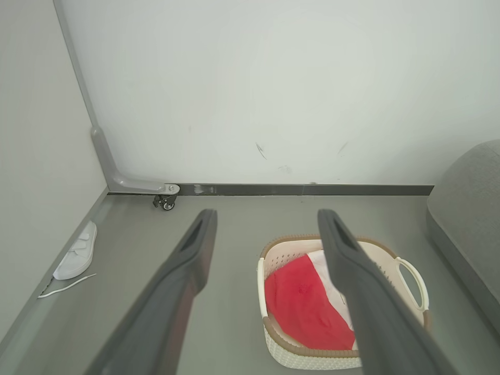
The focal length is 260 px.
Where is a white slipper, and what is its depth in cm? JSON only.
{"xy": [75, 262], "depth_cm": 59.0}
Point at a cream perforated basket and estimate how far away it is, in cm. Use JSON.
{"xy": [297, 357], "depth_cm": 37.4}
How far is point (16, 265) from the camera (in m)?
0.429
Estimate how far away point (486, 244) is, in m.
0.533
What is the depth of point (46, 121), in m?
0.498
